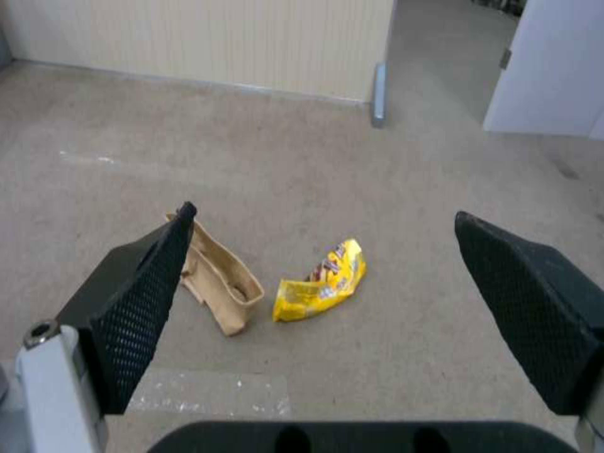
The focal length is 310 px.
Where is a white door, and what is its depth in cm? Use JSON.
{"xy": [553, 63], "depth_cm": 97.3}
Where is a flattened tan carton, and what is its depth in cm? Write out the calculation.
Position in the image: (218, 277)
Edges: (193, 296), (238, 258)
Span in pixels = sqrt((238 - 193)**2 + (296 - 258)**2) = 59 px
True span ~ 9.8 cm
Distance = focal length * true span / span in pixels = 310 * 9.8 / 59 = 51.5 cm
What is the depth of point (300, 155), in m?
0.835
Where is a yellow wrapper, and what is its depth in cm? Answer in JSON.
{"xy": [324, 282], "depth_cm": 53.0}
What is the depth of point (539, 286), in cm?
8.1
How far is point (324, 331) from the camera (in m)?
0.502
